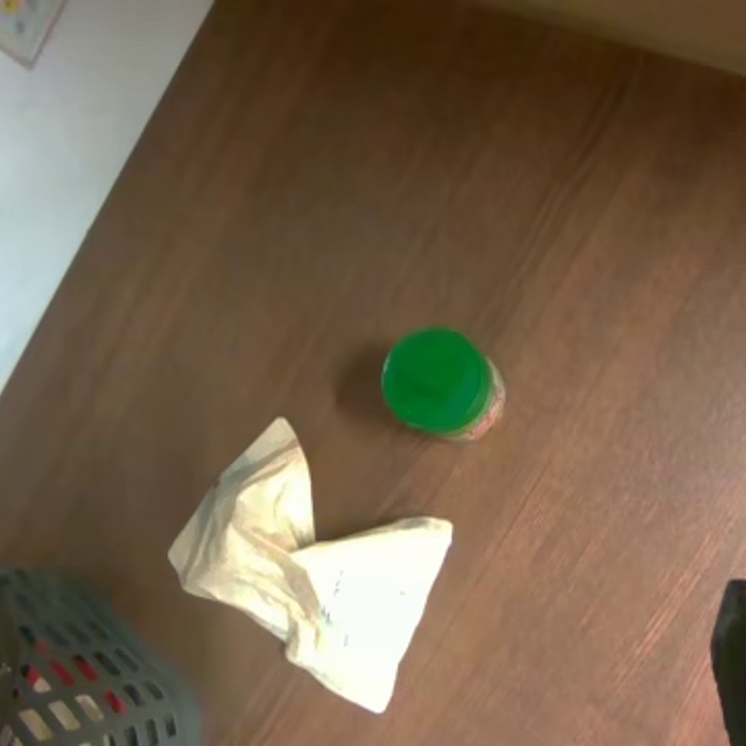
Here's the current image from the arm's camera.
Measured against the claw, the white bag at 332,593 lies left.
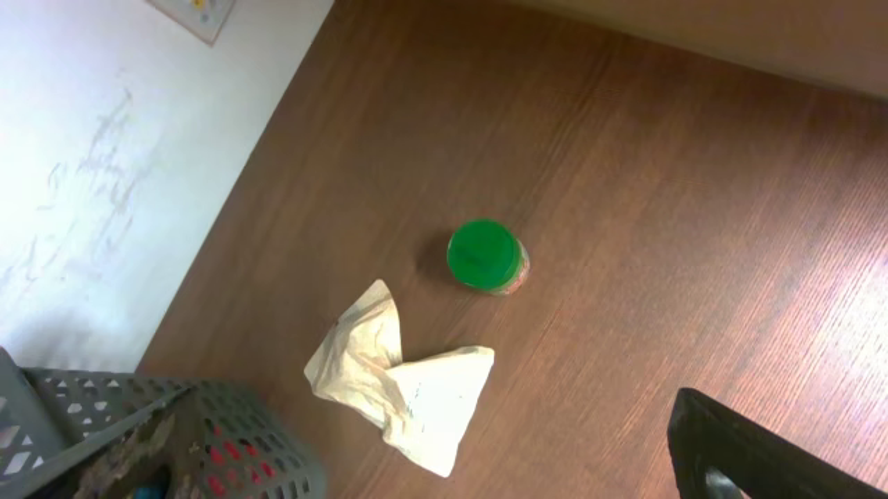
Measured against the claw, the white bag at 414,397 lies left.
